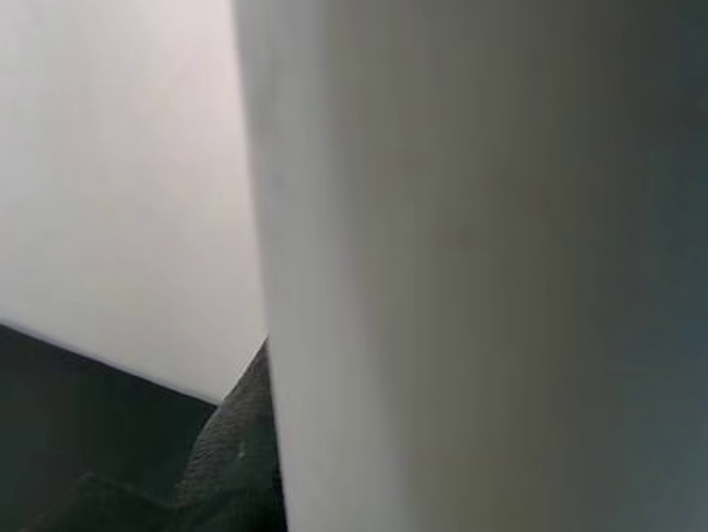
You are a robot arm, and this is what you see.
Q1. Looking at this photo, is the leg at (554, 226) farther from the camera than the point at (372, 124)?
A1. no

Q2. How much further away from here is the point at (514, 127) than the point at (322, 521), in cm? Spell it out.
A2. three centimetres

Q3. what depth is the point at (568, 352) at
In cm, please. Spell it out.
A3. eight centimetres

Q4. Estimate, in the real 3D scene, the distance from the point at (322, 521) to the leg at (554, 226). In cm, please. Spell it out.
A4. five centimetres

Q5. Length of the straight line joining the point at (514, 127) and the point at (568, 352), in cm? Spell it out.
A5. four centimetres

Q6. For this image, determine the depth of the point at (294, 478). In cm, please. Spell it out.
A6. seven centimetres

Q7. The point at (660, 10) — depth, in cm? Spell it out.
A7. nine centimetres

